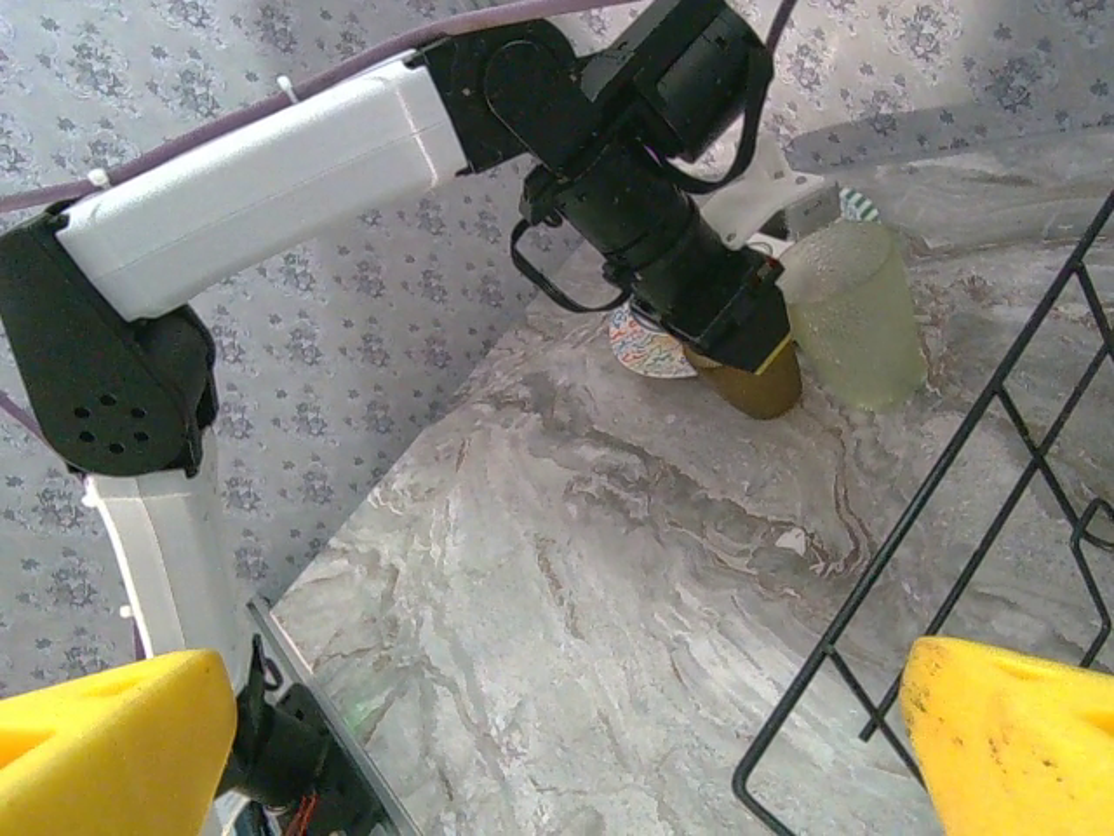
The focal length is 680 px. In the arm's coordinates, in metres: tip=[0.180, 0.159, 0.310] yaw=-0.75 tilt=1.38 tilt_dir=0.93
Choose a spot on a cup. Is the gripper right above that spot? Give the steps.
Cup: at (845, 283)
Going straight down, the gripper lands: below the image
Gap right in the image ≈ 0.092 m
Gap up in the image ≈ 0.314 m
Image right, in the arm's axes = (cos(yaw), sin(yaw)) = (cos(-0.75), sin(-0.75)) = (0.732, -0.682)
Image up, in the arm's axes = (-sin(yaw), cos(yaw)) = (0.682, 0.732)
Move = gap right * image right + gap up * image up = 0.092 * (0.732, -0.682) + 0.314 * (0.682, 0.732) = (0.281, 0.167) m
Goal = tip + move = (0.180, 0.159) + (0.281, 0.167) = (0.461, 0.326) m
Distance to move = sqrt(0.281^2 + 0.167^2) = 0.327 m
Lined up (within 0.02 m)? 0.327 >= 0.02, so no
